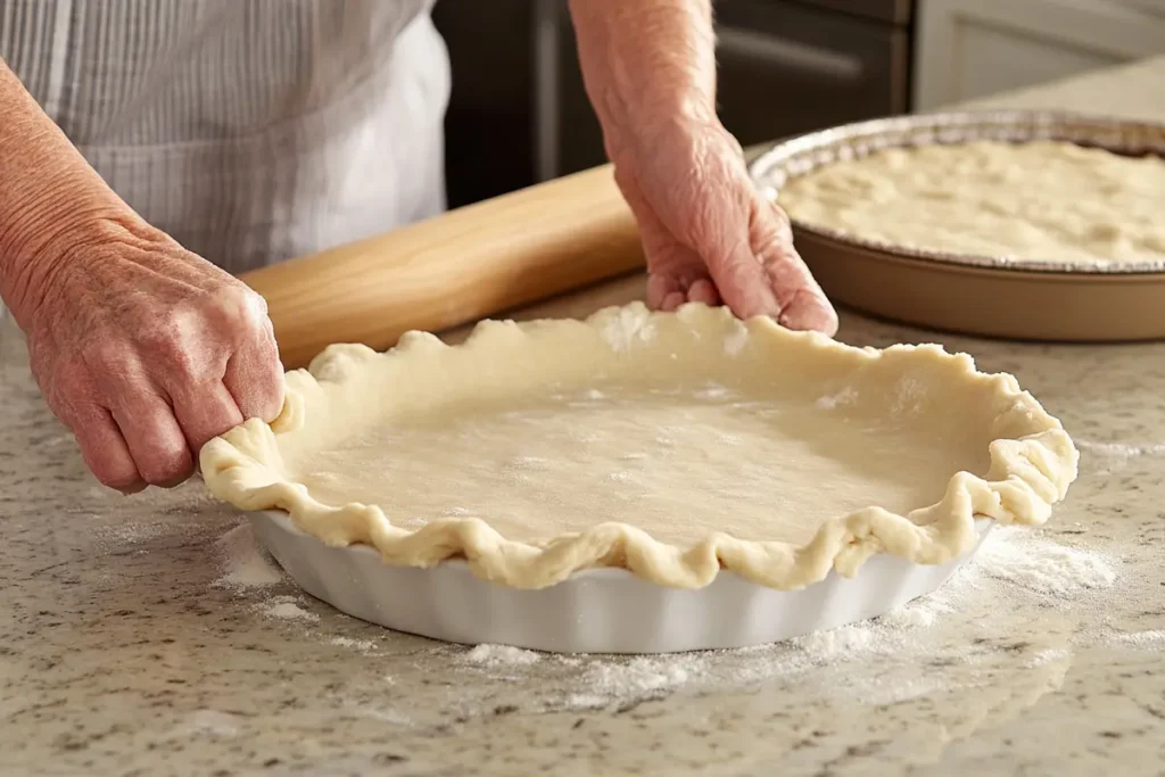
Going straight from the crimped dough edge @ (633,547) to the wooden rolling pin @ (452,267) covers 0.350m.
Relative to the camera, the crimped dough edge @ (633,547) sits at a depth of 0.754m.
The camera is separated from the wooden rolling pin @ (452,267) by 1.077m.
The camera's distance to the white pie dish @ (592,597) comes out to 0.771m.
